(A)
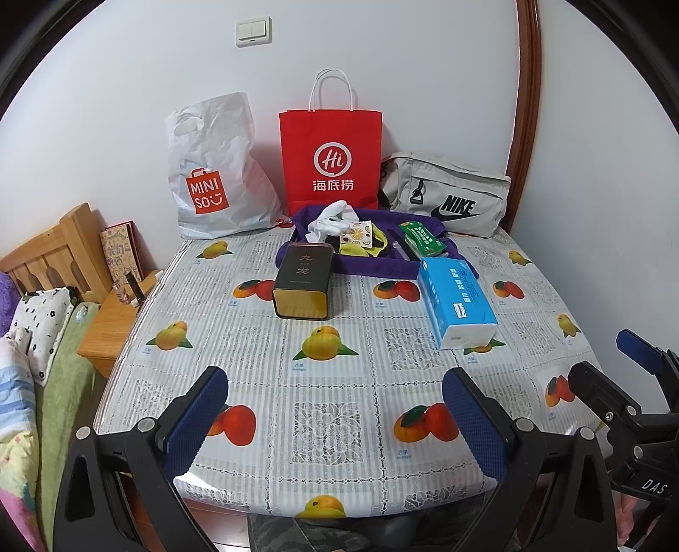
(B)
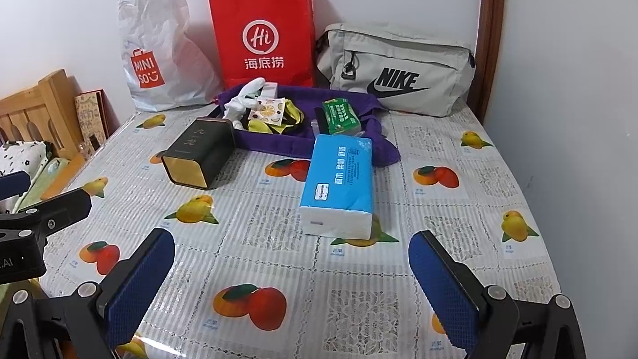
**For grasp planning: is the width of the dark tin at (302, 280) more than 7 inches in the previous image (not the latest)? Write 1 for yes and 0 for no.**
0

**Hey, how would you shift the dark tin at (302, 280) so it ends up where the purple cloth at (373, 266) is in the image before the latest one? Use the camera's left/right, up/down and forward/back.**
right by 4.5 inches, up by 1.3 inches, forward by 3.7 inches

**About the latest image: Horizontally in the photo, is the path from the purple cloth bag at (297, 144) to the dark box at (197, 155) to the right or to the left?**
left

